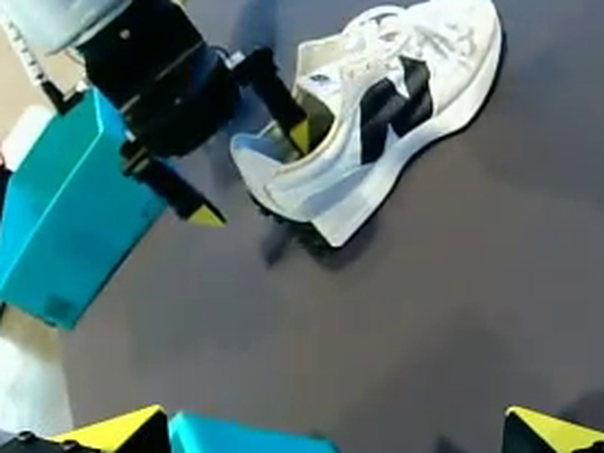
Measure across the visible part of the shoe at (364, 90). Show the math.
Actual span ≈ 12.8 cm
Edge pixels: (317, 42), (421, 149)
Span in the image = √((421 − 317)² + (149 − 42)²) = 149 px
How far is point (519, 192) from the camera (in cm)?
33.8
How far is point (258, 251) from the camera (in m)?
0.467
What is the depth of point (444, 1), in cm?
36.6
